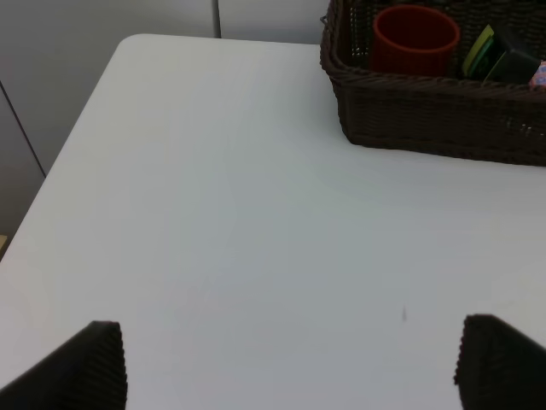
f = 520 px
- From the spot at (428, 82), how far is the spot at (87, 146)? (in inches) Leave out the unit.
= 13.7
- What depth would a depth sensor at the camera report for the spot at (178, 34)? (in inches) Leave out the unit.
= 28.2
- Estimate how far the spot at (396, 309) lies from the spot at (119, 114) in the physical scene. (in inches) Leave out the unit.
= 14.6
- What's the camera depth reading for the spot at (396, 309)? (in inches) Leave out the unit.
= 16.8
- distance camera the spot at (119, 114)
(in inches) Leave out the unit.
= 23.2
